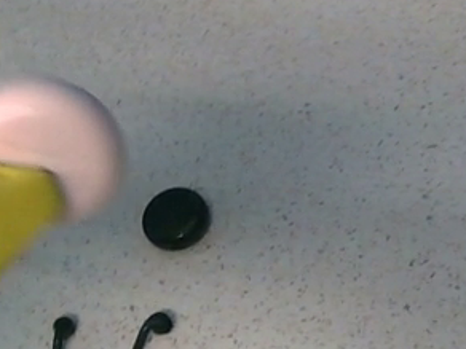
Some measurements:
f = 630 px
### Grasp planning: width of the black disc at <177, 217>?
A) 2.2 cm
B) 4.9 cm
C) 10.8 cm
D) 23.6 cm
B)

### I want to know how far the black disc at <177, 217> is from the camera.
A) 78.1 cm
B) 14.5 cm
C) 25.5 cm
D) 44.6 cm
D)

